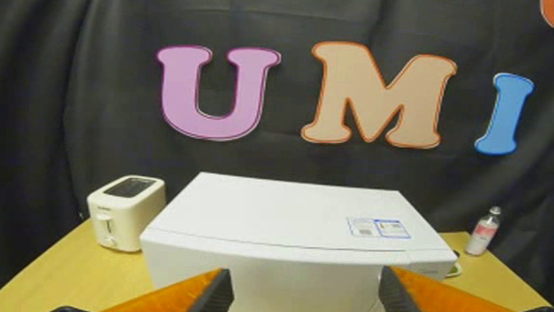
Of the point at (465, 129) and the point at (66, 192), nearest the camera position is the point at (465, 129).
The point at (341, 310) and the point at (515, 148) sit about 67.0 cm from each other.
The photo places the point at (341, 310) at a depth of 36.9 cm.
From the lens, the point at (103, 62) is about 71.4 cm away.
The camera is separated from the point at (386, 64) by 66.1 cm.
The depth at the point at (515, 148) is 64.3 cm.
Measured from the camera, the point at (380, 58) is 66.3 cm away.
The estimated distance from the point at (386, 64) to the point at (380, 58) is 2.1 cm.
